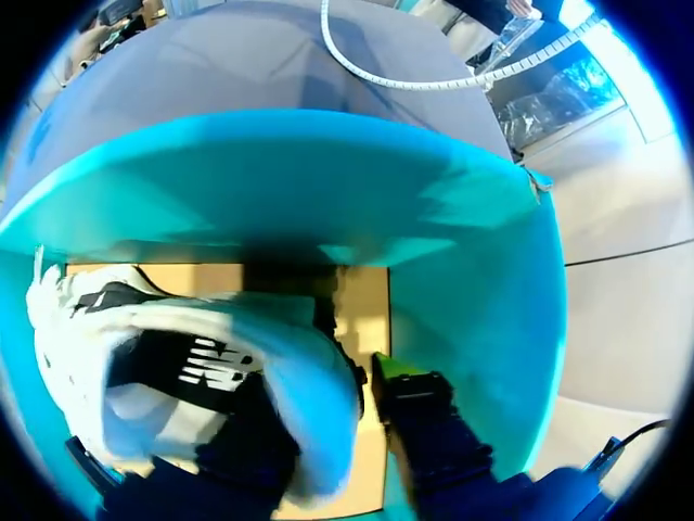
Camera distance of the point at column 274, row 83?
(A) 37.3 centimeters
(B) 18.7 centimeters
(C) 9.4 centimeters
(B) 18.7 centimeters
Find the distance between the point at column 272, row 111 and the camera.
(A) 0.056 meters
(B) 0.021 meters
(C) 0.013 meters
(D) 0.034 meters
(D) 0.034 meters
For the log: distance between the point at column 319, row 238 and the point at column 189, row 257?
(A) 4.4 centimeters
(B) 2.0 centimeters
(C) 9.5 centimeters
(C) 9.5 centimeters
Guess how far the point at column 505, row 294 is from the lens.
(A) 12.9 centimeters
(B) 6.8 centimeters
(B) 6.8 centimeters
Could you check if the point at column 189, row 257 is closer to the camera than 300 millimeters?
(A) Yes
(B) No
(A) Yes
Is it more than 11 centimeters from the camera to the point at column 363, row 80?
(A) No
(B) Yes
(B) Yes
